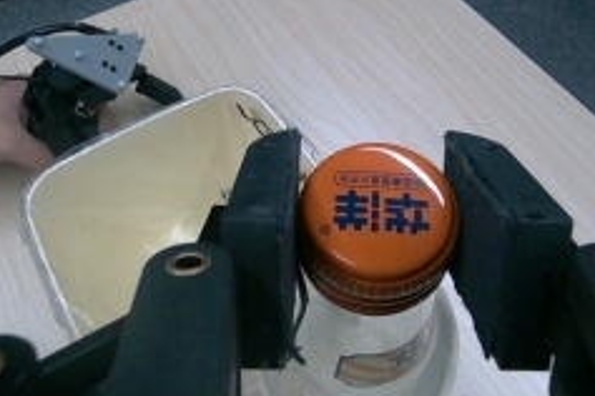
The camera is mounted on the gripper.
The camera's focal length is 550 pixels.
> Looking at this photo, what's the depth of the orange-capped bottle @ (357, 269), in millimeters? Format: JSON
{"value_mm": 82}
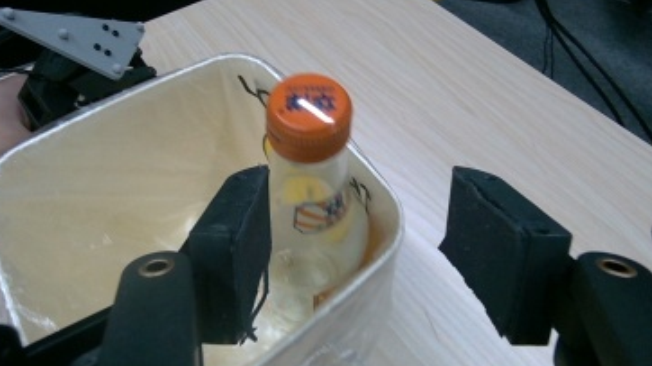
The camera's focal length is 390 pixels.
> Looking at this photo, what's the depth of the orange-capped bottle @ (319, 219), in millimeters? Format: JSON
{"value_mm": 154}
